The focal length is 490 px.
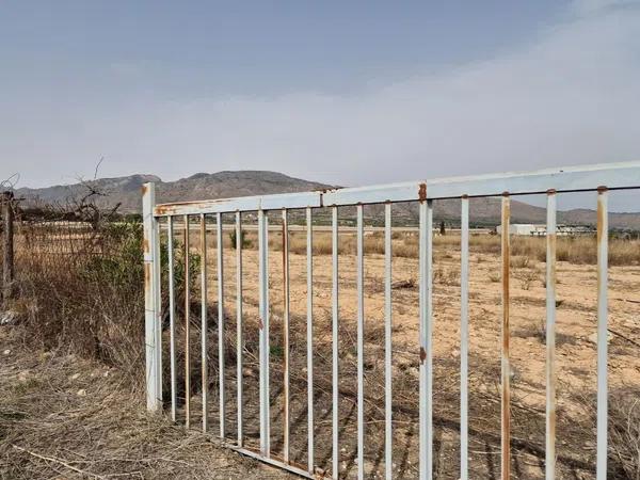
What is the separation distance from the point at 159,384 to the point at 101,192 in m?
2.86

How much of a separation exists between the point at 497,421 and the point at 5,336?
5510 millimetres

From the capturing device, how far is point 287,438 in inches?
111

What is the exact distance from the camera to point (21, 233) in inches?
256

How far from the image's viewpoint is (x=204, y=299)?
3258 mm

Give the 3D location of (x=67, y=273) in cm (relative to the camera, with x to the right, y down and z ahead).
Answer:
(-281, 37, 544)

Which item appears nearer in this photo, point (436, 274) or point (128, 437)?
point (128, 437)

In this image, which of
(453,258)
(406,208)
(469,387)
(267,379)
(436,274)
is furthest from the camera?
(453,258)

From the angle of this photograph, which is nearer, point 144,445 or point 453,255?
point 144,445

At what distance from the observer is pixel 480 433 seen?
134 inches

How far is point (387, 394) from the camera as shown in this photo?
234cm

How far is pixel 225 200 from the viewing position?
3.10 meters

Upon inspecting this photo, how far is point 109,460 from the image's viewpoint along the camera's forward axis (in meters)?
2.98

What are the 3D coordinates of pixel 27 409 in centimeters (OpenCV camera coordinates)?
(-222, 128, 372)

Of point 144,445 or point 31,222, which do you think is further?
point 31,222

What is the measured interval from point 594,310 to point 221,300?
828cm

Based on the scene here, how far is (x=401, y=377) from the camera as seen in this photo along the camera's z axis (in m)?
4.58

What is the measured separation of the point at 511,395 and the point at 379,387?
1131mm

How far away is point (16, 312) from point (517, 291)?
10.0 meters

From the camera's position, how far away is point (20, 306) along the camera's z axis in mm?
6223

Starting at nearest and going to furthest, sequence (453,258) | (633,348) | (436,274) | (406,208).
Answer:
(406,208), (633,348), (436,274), (453,258)

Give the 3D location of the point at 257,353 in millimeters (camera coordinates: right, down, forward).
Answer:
(-646, 1176, 5066)

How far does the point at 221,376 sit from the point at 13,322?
175 inches
